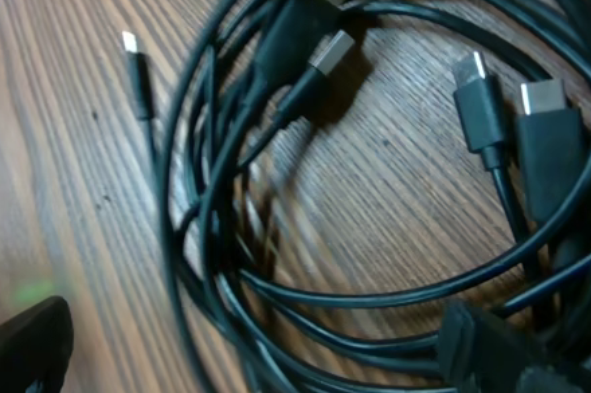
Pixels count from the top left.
Only counting the approach direction, the black USB plug at (308,20) is forward of the fingertip plane by 2.2 inches.
Pointing the fingers straight at the black USB plug at (308,20) calls for a shift of 0.5 inches to the right and 2.2 inches up.
